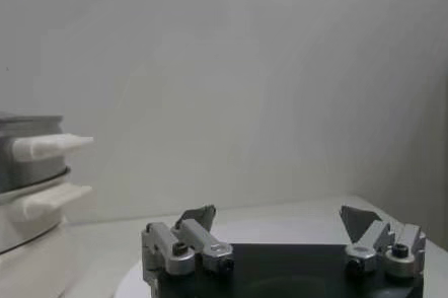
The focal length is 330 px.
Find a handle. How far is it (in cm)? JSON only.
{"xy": [32, 148], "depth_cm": 33.4}
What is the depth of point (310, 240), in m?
0.530
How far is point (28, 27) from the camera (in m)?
0.646
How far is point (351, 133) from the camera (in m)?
0.783
